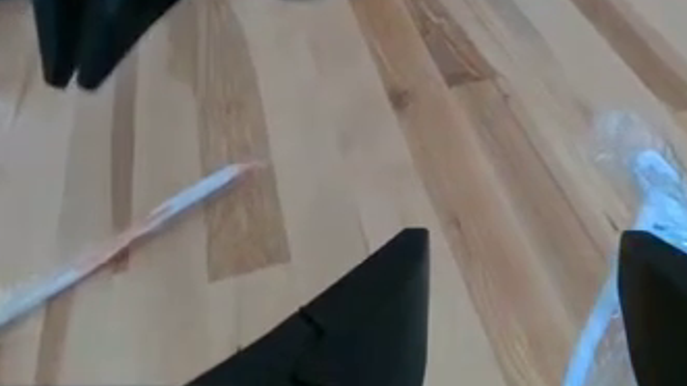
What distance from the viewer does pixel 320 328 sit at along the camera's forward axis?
0.240ft

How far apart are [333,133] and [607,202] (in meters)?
0.189

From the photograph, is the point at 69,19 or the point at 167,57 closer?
the point at 69,19

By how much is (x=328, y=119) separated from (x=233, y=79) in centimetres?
9.4

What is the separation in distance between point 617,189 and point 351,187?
0.164 meters

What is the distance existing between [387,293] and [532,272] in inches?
11.73

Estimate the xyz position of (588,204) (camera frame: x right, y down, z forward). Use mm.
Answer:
(145, 7, 385)

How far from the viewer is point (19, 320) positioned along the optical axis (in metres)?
0.404

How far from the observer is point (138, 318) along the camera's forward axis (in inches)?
15.34

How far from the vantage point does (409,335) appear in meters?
0.086

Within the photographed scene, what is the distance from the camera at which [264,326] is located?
14.60 inches

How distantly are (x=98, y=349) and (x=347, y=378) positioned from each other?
1.136 ft

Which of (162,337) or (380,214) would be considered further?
(380,214)

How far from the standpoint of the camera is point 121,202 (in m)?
0.456

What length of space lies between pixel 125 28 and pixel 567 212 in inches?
10.08

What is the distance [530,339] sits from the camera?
33.4 centimetres

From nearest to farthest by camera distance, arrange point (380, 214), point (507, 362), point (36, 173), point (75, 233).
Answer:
point (507, 362) < point (380, 214) < point (75, 233) < point (36, 173)

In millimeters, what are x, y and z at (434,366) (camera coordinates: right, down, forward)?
(46, 85, 336)

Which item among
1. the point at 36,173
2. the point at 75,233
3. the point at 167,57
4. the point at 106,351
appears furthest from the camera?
the point at 167,57

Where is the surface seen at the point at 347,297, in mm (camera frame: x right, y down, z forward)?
(1, 12, 81)

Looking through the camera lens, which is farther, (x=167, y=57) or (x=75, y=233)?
(x=167, y=57)

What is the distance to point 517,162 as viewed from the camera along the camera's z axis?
0.420 meters

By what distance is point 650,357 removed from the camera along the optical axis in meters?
0.087
